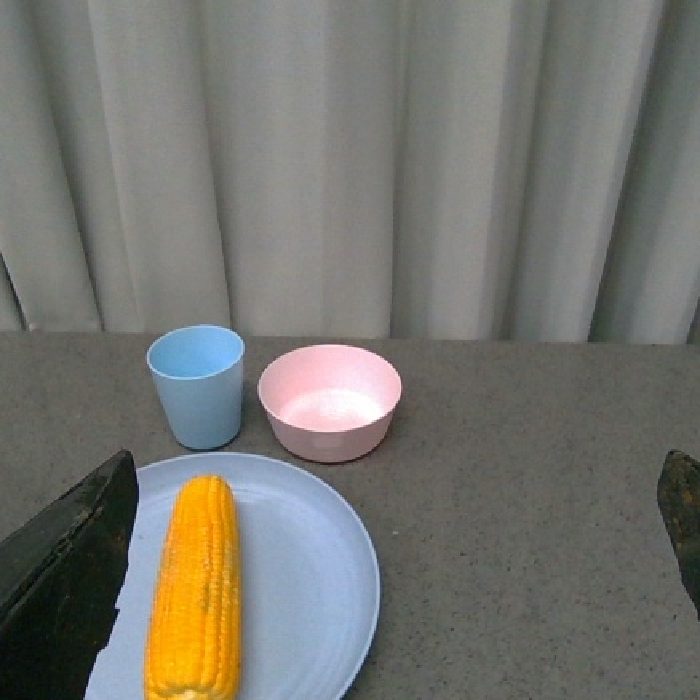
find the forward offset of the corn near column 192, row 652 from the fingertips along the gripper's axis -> 117 millimetres.
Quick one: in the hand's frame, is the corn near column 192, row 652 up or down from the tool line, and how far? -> Down by 234 millimetres.
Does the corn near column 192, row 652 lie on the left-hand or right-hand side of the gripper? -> Left.
